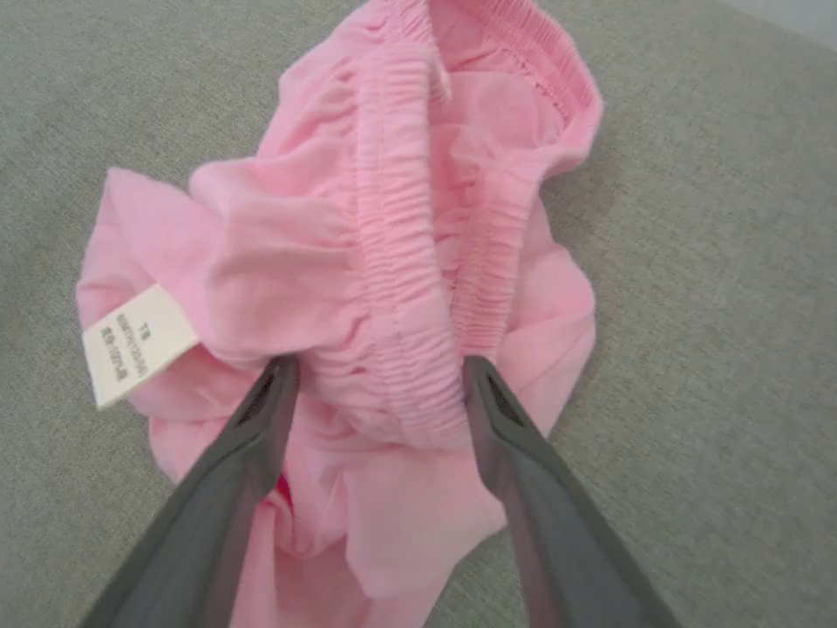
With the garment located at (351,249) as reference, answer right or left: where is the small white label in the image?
Left
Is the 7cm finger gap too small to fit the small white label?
No
